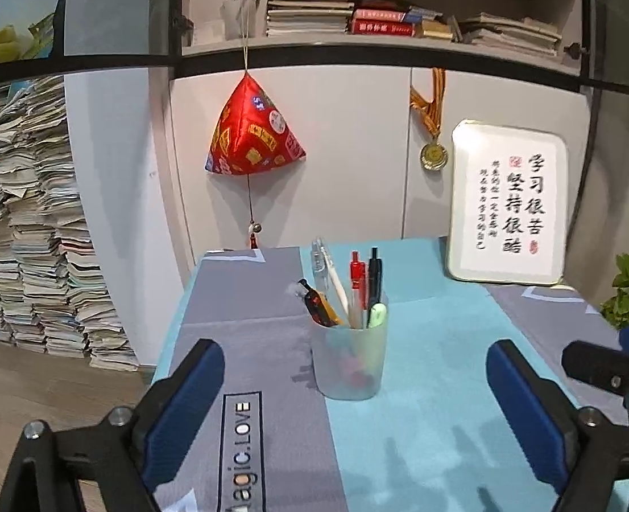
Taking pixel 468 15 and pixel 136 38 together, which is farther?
pixel 468 15

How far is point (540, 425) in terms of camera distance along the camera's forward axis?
2.65 inches

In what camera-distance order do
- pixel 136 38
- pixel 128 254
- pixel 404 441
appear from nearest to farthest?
1. pixel 404 441
2. pixel 136 38
3. pixel 128 254

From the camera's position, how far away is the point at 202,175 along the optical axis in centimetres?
74.2

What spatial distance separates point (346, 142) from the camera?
720mm

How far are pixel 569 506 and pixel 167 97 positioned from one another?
0.82m

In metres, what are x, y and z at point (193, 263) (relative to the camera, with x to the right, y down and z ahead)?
(-0.307, 0.021, 0.844)

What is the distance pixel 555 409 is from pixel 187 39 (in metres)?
0.88

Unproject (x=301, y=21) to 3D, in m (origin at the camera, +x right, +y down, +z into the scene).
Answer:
(-0.044, -0.512, 0.646)

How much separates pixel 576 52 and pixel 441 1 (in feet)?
1.38

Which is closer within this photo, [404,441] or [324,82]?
[404,441]

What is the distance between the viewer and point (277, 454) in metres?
0.27

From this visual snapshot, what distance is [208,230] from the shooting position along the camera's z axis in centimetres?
80.9

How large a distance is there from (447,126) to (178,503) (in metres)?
0.81

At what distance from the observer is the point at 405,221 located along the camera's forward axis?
81.6 cm

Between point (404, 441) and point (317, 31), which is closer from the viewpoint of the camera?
point (404, 441)

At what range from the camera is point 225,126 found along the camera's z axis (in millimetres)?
588

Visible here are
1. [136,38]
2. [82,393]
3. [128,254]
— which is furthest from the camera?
[82,393]

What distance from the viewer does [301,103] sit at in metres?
0.68

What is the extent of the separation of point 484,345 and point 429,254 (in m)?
0.22

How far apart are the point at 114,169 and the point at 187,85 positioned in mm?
239

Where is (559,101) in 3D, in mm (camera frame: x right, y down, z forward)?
(611, -396, 662)

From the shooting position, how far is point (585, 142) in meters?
0.71
